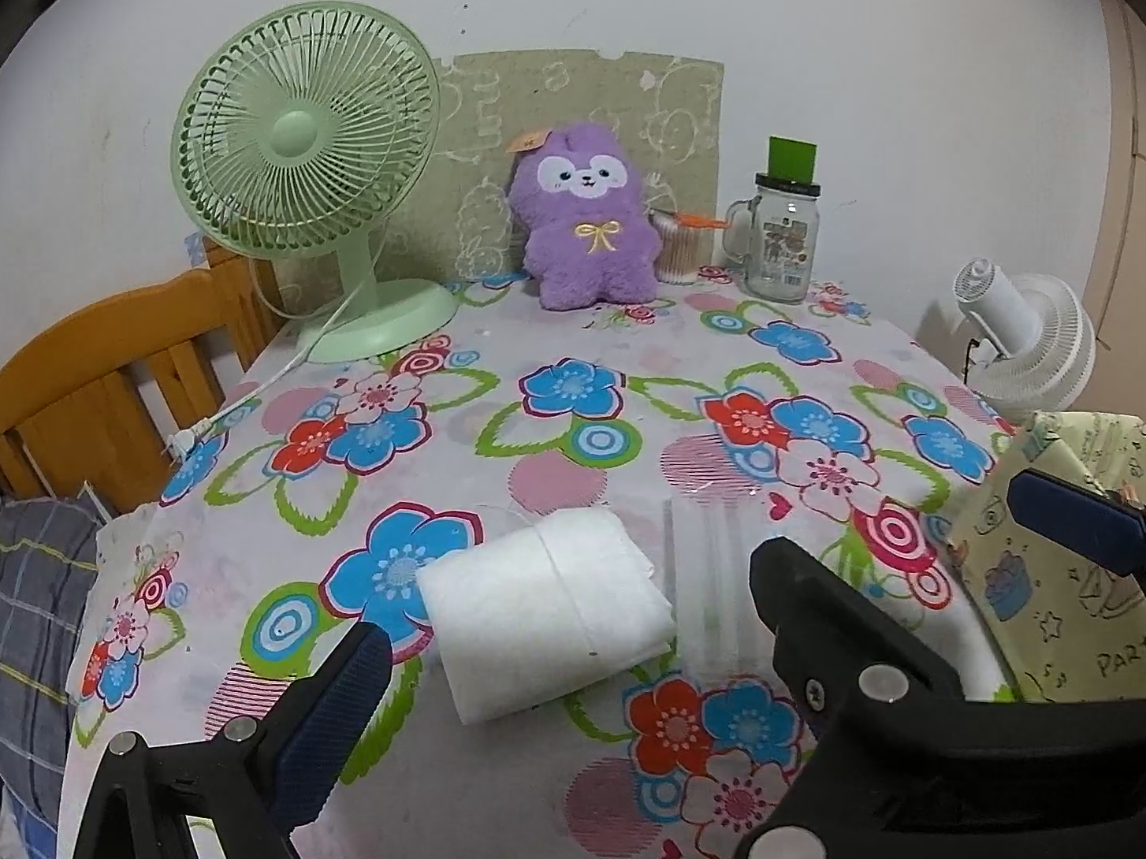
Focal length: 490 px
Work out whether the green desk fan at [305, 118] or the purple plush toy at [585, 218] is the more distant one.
That's the purple plush toy.
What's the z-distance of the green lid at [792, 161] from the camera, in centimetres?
The camera is 38.5 cm from the green lid at [792, 161].
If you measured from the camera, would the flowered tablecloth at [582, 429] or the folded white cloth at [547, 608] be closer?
The folded white cloth, by the look of it.
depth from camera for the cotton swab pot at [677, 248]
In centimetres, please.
Around 48.7 cm.
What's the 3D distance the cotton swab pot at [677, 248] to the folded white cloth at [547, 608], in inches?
I get 17.9 in.
